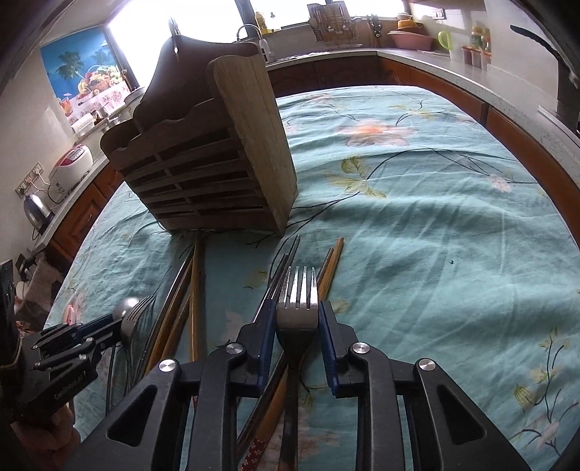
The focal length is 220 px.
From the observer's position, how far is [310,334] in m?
0.11

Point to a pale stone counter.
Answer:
(452, 73)

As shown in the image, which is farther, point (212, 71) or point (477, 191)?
point (477, 191)

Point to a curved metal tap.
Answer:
[264,46]

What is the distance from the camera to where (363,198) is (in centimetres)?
17.9

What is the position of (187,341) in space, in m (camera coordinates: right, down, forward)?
(-0.078, 0.067, 0.139)

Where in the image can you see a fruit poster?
(85, 71)

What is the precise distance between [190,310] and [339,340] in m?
0.12

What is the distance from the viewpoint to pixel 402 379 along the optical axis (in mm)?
60

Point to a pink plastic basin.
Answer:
[411, 37]

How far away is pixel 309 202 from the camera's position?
191 millimetres

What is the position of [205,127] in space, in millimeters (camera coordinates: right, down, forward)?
(-52, -70, 109)

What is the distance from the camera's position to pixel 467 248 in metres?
0.13

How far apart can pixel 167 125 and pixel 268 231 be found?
0.11 meters

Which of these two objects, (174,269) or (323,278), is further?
(174,269)

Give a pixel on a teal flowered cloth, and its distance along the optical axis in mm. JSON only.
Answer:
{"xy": [416, 202], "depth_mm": 161}

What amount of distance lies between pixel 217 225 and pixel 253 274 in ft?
0.20

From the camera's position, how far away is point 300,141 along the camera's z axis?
267mm

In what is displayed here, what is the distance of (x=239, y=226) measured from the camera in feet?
0.60

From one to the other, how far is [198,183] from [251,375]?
136 millimetres

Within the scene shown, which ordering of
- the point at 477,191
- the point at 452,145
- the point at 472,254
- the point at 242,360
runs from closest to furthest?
the point at 242,360
the point at 472,254
the point at 477,191
the point at 452,145

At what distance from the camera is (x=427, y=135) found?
22.0cm

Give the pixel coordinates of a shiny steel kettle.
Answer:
(36, 210)
